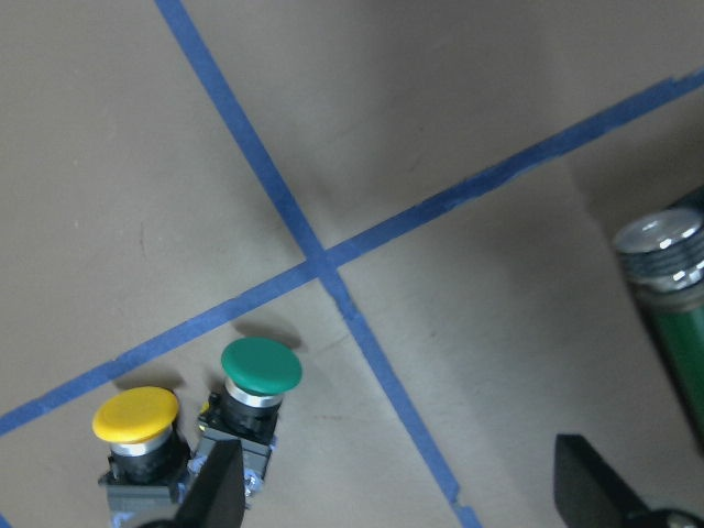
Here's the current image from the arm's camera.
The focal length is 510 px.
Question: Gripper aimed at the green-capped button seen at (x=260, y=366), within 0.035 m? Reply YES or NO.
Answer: NO

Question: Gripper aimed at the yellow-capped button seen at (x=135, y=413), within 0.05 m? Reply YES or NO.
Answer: NO

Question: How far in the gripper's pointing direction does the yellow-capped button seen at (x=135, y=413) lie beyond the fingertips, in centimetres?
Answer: 8.1 cm

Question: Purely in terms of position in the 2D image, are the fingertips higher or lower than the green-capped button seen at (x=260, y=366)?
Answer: lower

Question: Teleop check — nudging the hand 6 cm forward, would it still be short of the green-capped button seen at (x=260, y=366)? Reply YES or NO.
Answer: YES

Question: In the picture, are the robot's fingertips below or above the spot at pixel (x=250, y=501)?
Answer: above

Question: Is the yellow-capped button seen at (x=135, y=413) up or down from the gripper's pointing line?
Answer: down

